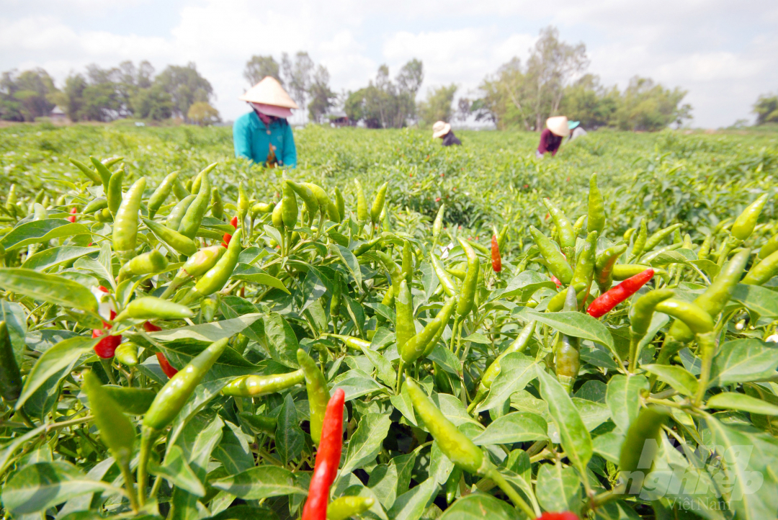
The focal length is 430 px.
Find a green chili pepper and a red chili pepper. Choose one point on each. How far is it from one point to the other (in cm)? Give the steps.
Green chili pepper: pixel (113, 430), depth ≈ 24.5 cm
Red chili pepper: pixel (619, 294), depth ≈ 29.9 cm
Offset across the image ≈ 32.9 cm
Depth offset = 29.9 - 24.5 = 5.4 cm
Distance = sqrt(offset across the image^2 + depth offset^2) = sqrt(32.9^2 + 5.4^2) = 33.3 cm
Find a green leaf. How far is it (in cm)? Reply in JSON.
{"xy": [566, 420], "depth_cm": 26.3}
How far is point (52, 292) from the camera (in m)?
0.260
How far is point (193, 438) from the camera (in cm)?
26.9
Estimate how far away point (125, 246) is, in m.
0.297
